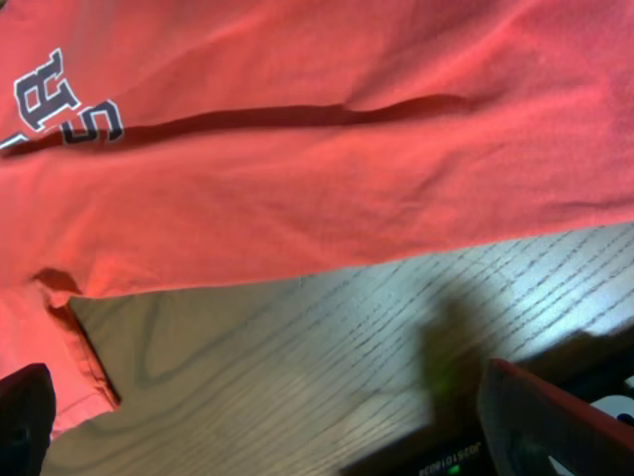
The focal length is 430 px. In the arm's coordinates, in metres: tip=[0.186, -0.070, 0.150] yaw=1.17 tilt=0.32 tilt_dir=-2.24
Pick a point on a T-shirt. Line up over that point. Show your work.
T-shirt: at (131, 147)
Going straight down, the gripper lands at: (353, 207)
Offset right in the image ≈ -0.140 m
Offset up in the image ≈ 0.026 m
Image right, in the arm's axes = (cos(yaw), sin(yaw)) = (cos(1.17), sin(1.17)) = (0.390, 0.921)
Image up, in the arm's axes = (-sin(yaw), cos(yaw)) = (-0.921, 0.390)
Move = offset right × image right + offset up × image up = -0.140 × (0.390, 0.921) + 0.026 × (-0.921, 0.390) = (-0.079, -0.119) m
Goal = tip + move = (0.186, -0.070) + (-0.079, -0.119) = (0.107, -0.189) m
Length of the move = √((-0.079)² + (-0.119)²) = 0.143 m
Lined up before moving (within 0.02 m)? 0.143 ≥ 0.02, so no
